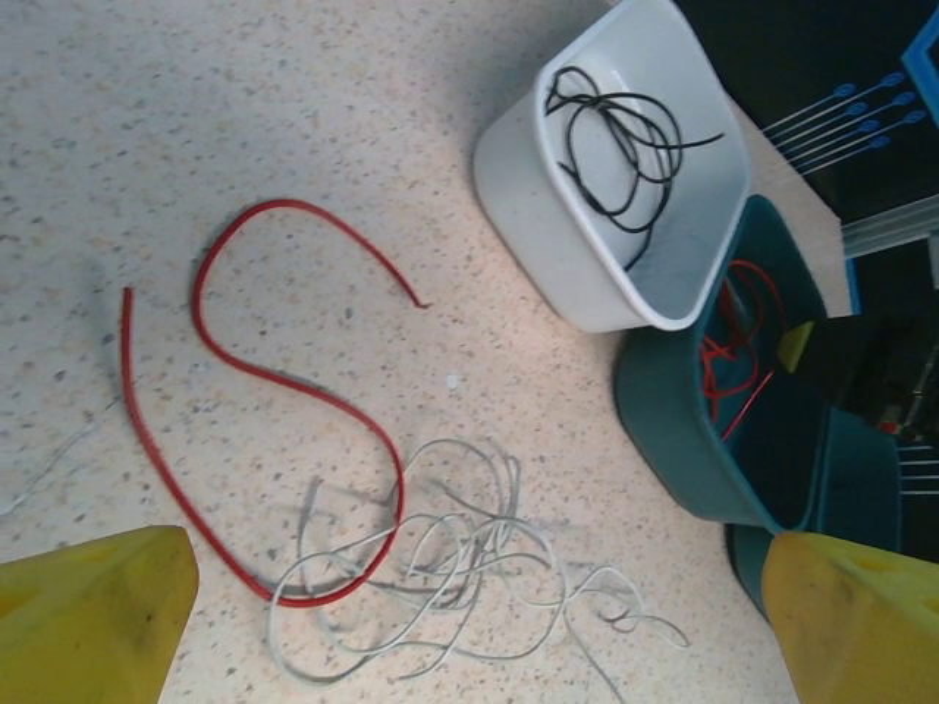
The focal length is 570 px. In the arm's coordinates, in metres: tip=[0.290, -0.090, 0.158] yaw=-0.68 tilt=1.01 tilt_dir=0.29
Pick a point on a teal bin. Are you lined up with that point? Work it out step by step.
Teal bin: at (735, 484)
Going straight down, the gripper lands at: (200, 542)
Error right in the image ≈ 0.271 m
Error up in the image ≈ 0.030 m
Image right, in the arm's axes = (cos(yaw), sin(yaw)) = (cos(-0.68), sin(-0.68)) = (0.778, -0.629)
Image up, in the arm's axes = (-sin(yaw), cos(yaw)) = (0.629, 0.778)
Move = error right × image right + error up × image up = 0.271 × (0.778, -0.629) + 0.030 × (0.629, 0.778) = (0.230, -0.147) m
Goal = tip + move = (0.290, -0.090) + (0.230, -0.147) = (0.520, -0.237) m
Distance to move = √(0.230² + (-0.147)²) = 0.273 m
Lined up (within 0.02 m)? 0.273 ≥ 0.02, so no
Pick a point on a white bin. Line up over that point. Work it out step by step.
White bin: at (640, 50)
Going straight down, the gripper lands at: (200, 542)
Error right in the image ≈ 0.249 m
Error up in the image ≈ 0.347 m
Image right, in the arm's axes = (cos(yaw), sin(yaw)) = (cos(-0.68), sin(-0.68)) = (0.778, -0.629)
Image up, in the arm's axes = (-sin(yaw), cos(yaw)) = (0.629, 0.778)
Move = error right × image right + error up × image up = 0.249 × (0.778, -0.629) + 0.347 × (0.629, 0.778) = (0.412, 0.113) m
Goal = tip + move = (0.290, -0.090) + (0.412, 0.113) = (0.702, 0.023) m
Distance to move = √(0.412² + 0.113²) = 0.427 m
Lined up already (within 0.02 m)? 0.427 ≥ 0.02, so no
